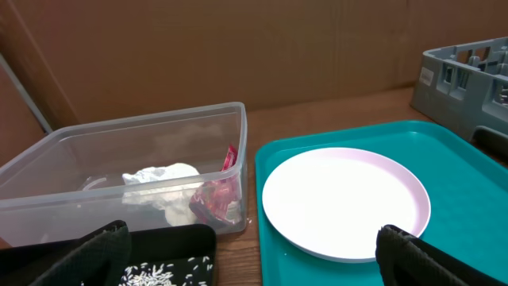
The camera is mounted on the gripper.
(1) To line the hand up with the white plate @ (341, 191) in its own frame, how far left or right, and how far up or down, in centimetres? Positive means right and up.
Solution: (11.2, -12.9)
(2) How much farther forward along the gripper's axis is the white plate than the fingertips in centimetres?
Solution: 20.1
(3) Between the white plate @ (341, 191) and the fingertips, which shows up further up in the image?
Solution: the white plate @ (341, 191)
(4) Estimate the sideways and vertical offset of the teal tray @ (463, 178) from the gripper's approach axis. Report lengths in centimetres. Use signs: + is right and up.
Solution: (26.5, -11.0)
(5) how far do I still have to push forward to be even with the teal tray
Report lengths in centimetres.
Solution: 20.2
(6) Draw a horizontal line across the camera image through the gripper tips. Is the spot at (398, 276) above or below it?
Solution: below
